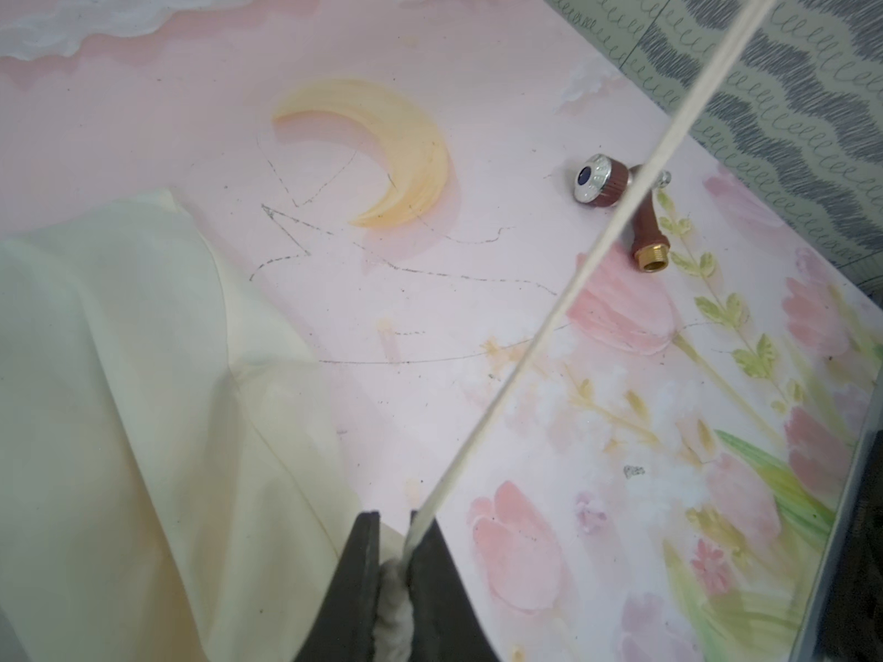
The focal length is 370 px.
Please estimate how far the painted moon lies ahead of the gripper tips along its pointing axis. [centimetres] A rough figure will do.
30

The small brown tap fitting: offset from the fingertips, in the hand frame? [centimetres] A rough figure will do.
right 18, then up 5, then forward 27

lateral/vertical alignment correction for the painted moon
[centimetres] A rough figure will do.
right 1, then up 8

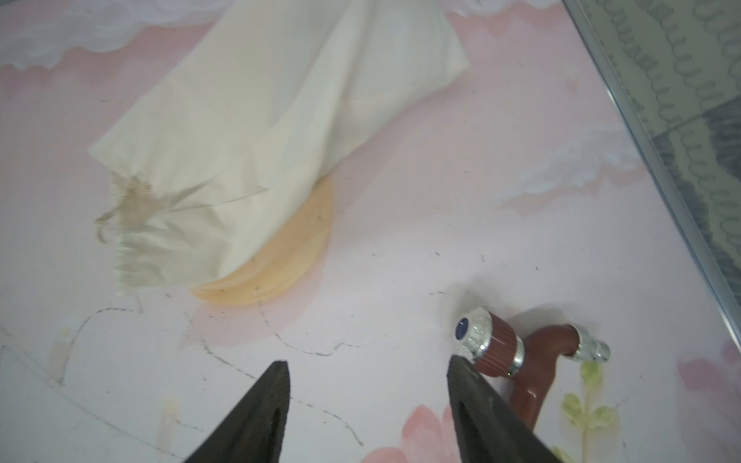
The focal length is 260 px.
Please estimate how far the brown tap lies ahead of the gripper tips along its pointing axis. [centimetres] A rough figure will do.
6

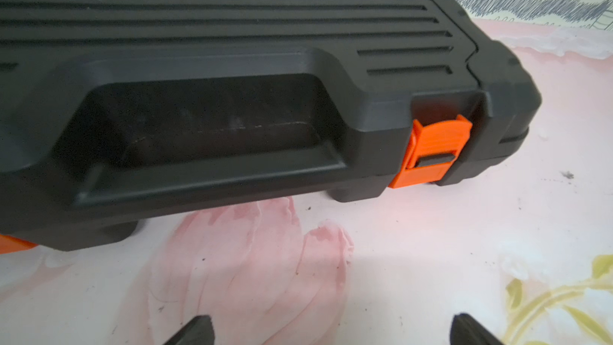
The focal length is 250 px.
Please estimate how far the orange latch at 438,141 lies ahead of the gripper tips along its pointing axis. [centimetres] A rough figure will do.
7

